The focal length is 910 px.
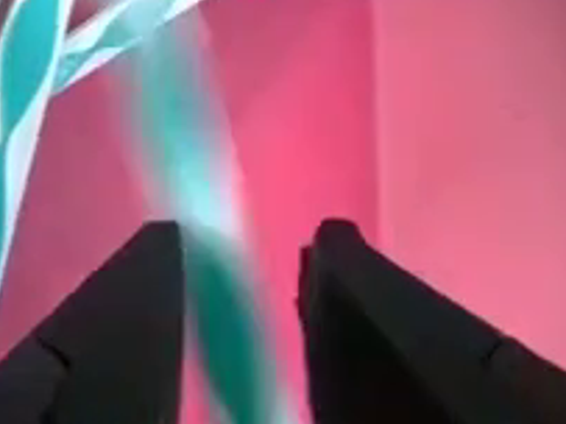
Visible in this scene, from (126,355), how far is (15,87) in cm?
7.2

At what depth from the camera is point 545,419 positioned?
67 mm

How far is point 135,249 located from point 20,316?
0.055m

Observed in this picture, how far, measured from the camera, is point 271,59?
0.190m

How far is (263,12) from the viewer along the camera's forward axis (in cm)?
19.1

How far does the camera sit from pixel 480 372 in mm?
73

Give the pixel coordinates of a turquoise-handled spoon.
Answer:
(199, 205)

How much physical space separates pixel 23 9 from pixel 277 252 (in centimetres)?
7.1

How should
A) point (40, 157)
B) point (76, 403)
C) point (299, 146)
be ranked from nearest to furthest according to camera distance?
point (76, 403)
point (40, 157)
point (299, 146)

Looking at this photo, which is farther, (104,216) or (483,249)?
(483,249)

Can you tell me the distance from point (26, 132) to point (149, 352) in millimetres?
67

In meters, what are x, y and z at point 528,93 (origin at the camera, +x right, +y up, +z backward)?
(0.049, 0.025, -0.192)

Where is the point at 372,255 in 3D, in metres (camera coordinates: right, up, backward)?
(0.009, -0.004, -0.098)

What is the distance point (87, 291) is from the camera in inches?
3.29

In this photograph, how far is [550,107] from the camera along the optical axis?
18.8cm

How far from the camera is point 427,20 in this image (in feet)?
0.680

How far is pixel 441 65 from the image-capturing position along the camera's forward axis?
8.01 inches
